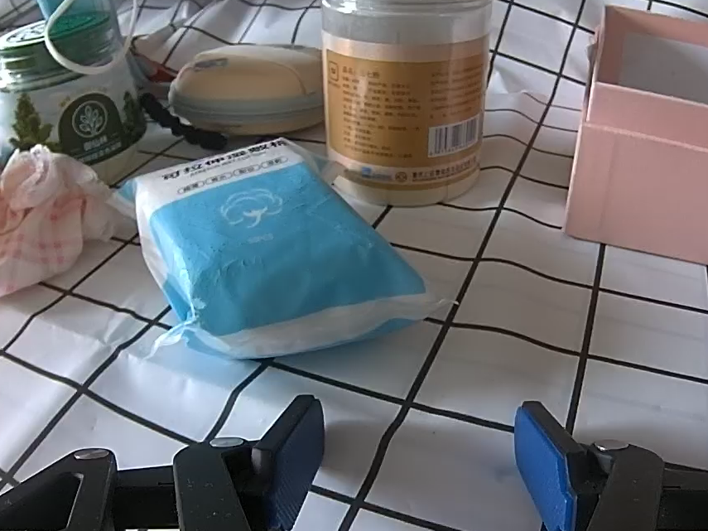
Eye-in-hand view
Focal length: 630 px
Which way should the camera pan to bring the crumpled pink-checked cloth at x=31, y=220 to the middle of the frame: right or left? left
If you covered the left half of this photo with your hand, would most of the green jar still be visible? no
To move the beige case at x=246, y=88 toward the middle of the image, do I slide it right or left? right
